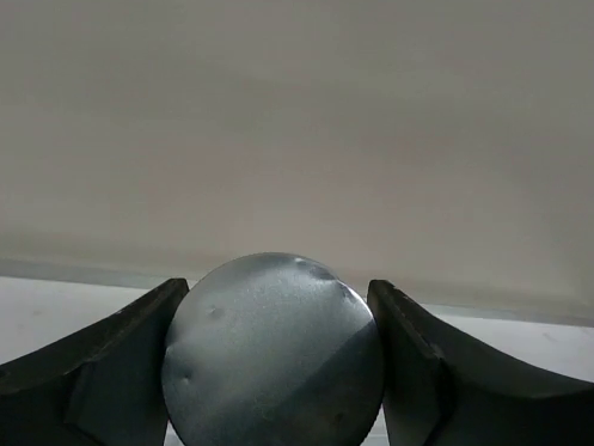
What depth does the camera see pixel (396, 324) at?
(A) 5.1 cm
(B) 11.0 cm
B
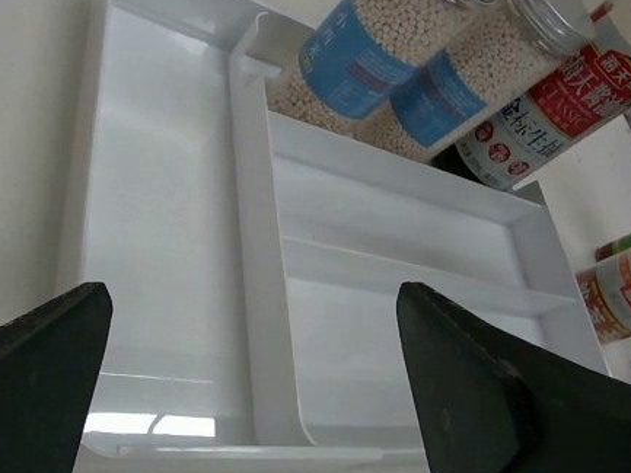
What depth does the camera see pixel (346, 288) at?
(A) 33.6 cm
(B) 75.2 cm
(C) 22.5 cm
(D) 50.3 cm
A
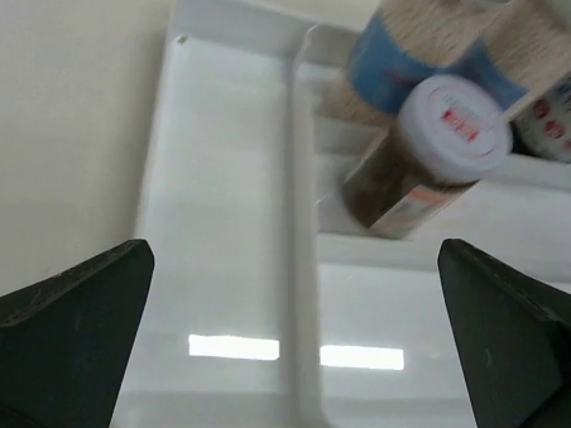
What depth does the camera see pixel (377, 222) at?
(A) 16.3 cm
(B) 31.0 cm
B
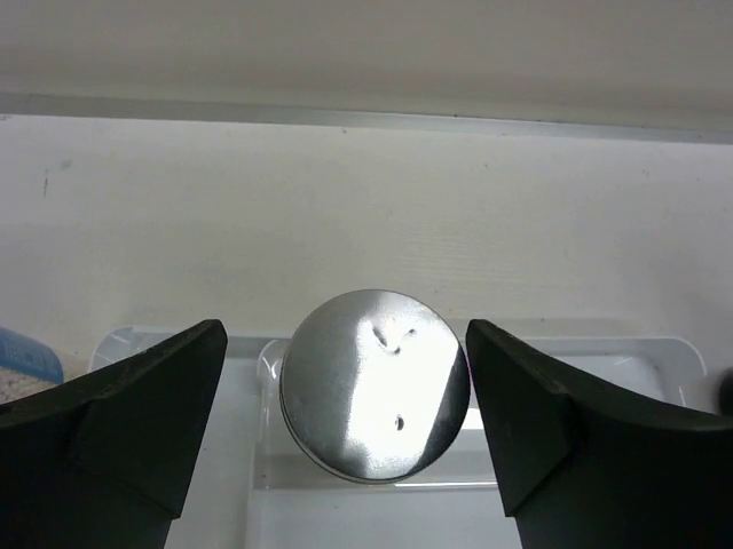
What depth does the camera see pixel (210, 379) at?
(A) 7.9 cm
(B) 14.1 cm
B
